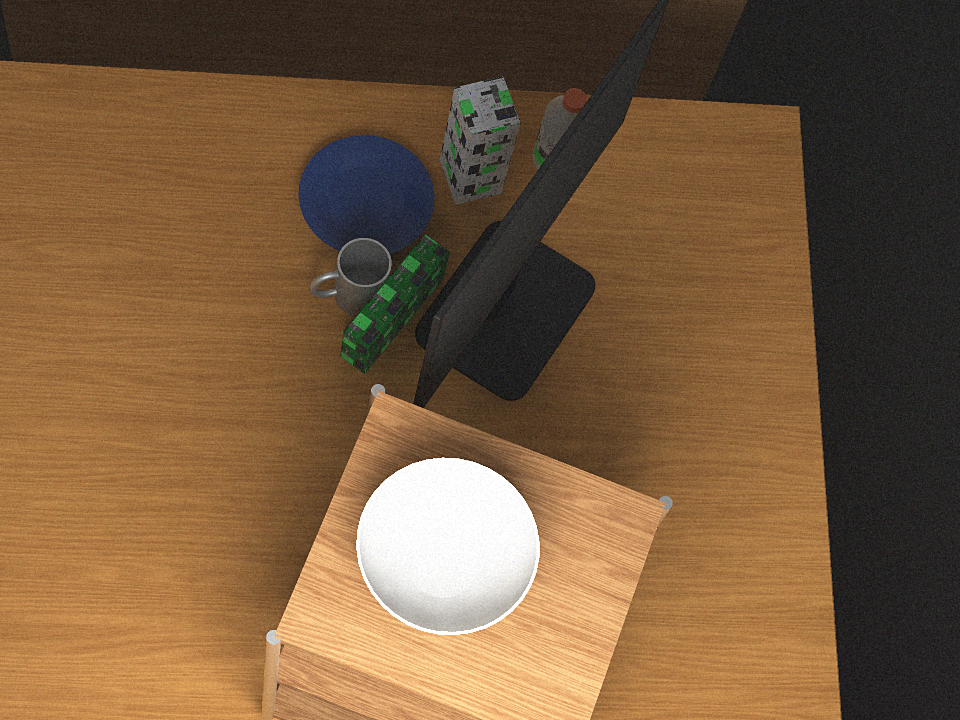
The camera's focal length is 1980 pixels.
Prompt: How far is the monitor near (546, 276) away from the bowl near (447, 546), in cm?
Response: 65

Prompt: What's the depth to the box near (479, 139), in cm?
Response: 251

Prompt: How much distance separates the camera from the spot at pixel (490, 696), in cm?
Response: 204

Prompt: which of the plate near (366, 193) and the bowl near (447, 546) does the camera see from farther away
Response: plate

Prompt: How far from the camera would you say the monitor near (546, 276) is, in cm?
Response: 264

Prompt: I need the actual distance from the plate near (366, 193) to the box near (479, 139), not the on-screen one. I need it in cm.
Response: 22

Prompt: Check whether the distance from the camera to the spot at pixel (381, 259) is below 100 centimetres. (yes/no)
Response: No.

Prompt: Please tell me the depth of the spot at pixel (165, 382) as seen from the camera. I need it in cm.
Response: 254

